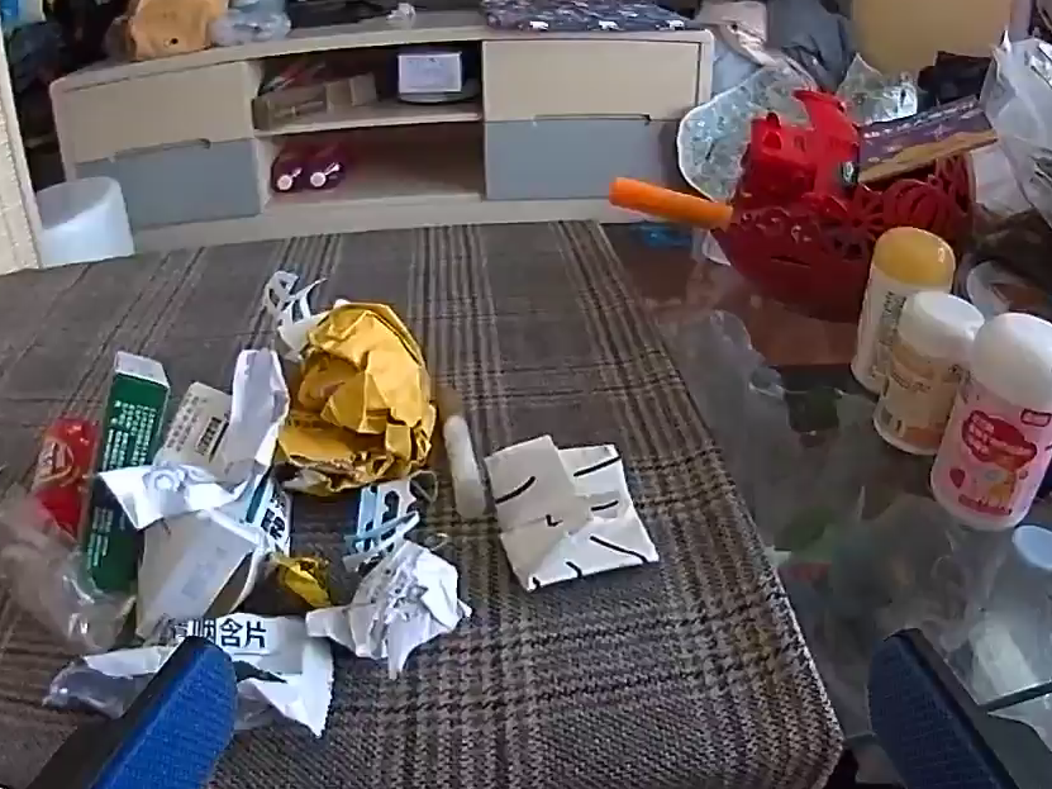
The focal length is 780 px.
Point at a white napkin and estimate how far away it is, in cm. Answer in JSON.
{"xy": [565, 512], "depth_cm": 34.2}
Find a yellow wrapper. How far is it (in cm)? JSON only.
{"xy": [361, 421], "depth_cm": 31.3}
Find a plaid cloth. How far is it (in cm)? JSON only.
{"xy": [628, 741], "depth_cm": 26.9}
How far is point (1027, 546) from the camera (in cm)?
34.0
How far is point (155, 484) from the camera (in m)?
0.273
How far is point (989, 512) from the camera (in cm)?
35.1
